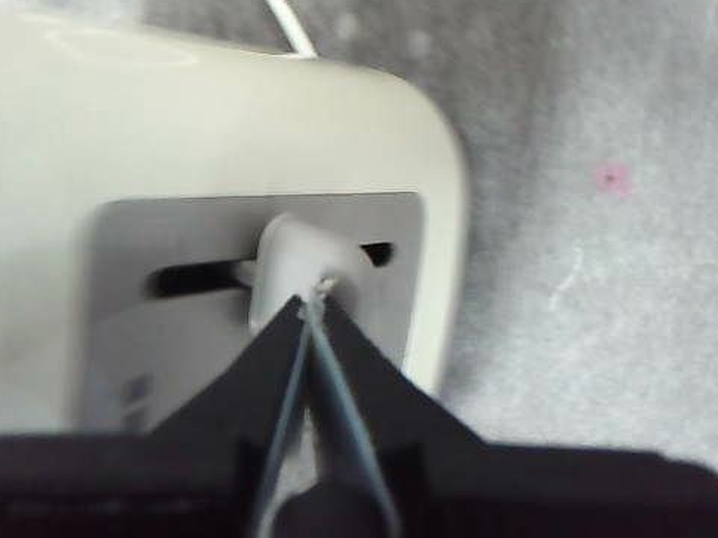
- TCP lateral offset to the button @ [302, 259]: left 0.4 centimetres
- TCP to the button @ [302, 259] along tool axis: 1.1 centimetres
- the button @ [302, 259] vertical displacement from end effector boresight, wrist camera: up 0.5 centimetres
